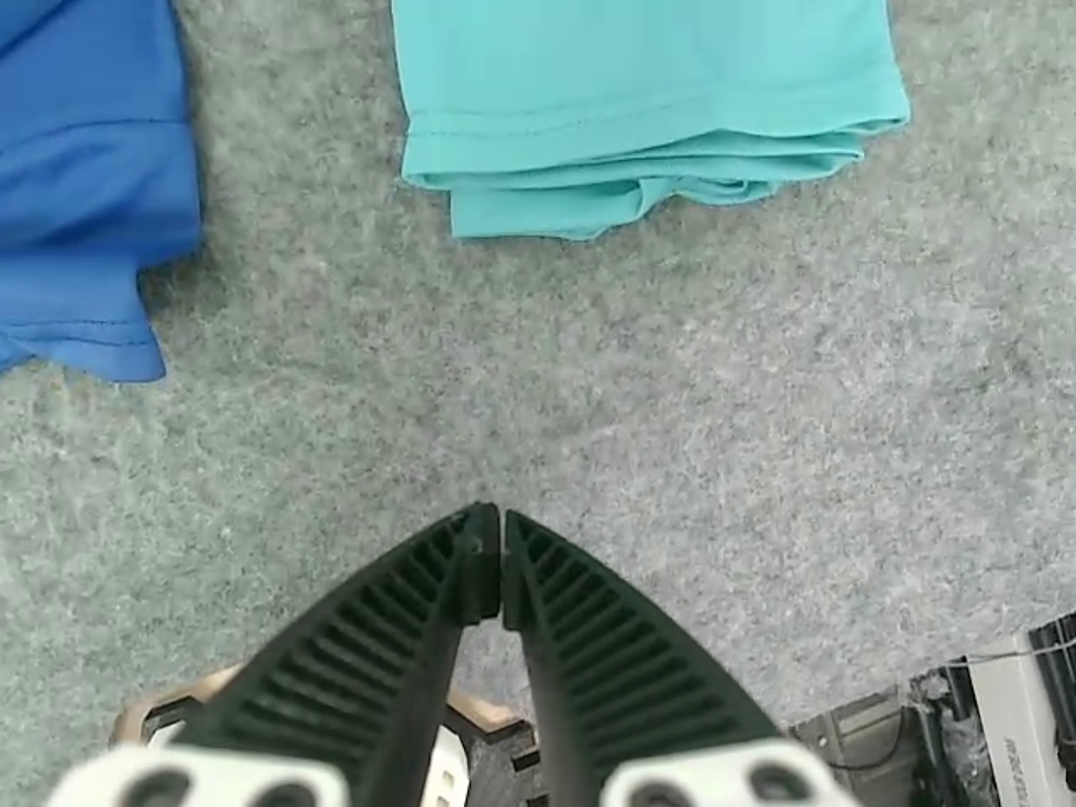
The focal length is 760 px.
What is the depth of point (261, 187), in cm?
22.8
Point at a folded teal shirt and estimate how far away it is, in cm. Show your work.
Pixel: (648, 101)
Edges: (409, 120), (907, 120)
Span in pixels = 907 − 409 = 498 px
Actual span ≈ 14.7 cm
Distance from the camera = focal length × actual span / span in pixels = 760 × 14.7 / 498 = 22.4 cm
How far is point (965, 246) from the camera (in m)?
0.27
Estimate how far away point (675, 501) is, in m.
0.26
